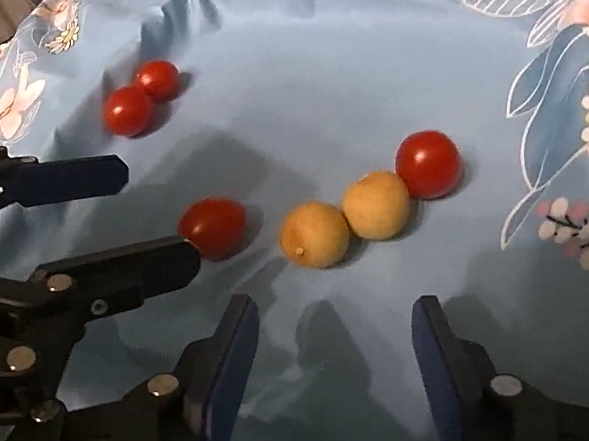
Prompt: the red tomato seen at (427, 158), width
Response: That'd be about 2.5 cm.

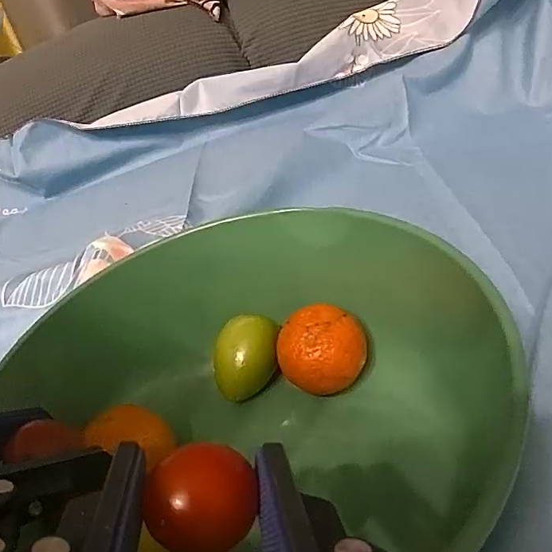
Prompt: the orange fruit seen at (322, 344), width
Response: That'd be about 4.1 cm.

